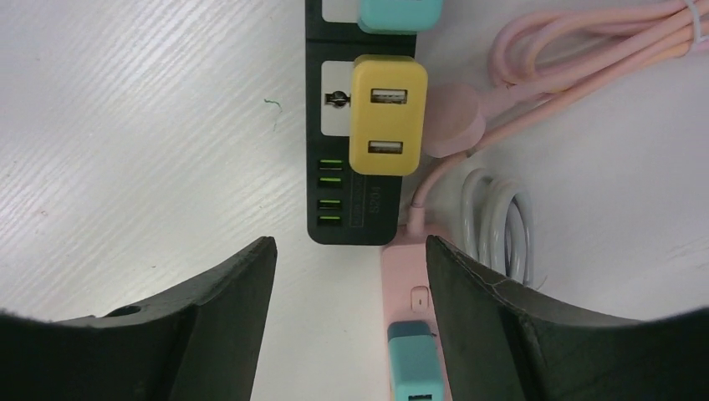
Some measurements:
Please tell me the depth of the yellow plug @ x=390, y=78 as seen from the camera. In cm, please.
~12.0 cm
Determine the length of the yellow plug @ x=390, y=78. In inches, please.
~1.6 in
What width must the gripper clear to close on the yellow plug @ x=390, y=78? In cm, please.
~2.5 cm
